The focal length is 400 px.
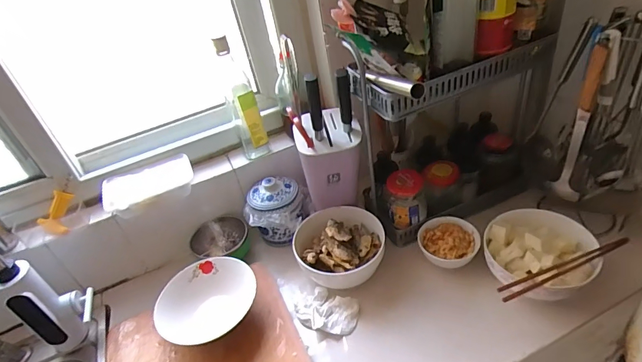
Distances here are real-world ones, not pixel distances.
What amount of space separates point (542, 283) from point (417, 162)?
1.073ft

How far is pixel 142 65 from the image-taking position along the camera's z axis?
1.048 meters

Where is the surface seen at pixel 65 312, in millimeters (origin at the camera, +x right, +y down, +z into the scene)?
(-472, 243, 736)

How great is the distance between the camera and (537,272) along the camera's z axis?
65.0 cm

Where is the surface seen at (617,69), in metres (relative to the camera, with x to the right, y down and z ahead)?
(0.464, -0.174, 0.623)

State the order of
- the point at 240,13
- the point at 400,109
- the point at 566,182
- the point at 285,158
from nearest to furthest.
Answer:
the point at 400,109 < the point at 566,182 < the point at 240,13 < the point at 285,158

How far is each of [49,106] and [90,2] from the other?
30.1 cm

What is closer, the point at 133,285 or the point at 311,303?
the point at 311,303

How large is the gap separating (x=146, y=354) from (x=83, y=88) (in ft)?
1.852

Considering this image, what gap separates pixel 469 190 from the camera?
0.866 m

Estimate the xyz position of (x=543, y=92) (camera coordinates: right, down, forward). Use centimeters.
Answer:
(44.1, -17.4, 78.8)

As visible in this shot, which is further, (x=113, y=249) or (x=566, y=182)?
(x=113, y=249)

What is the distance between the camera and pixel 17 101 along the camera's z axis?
680 mm

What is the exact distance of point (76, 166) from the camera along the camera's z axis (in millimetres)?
814

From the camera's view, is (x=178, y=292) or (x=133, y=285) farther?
(x=133, y=285)

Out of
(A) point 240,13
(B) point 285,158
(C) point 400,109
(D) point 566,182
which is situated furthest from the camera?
(B) point 285,158

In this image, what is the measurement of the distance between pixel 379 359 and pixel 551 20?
2.072 feet

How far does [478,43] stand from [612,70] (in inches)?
7.74

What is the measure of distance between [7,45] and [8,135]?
179mm

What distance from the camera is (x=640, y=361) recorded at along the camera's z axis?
1.516ft

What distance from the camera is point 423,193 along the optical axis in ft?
2.637

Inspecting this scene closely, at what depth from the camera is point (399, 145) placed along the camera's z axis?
0.933 meters

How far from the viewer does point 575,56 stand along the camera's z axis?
25.61 inches
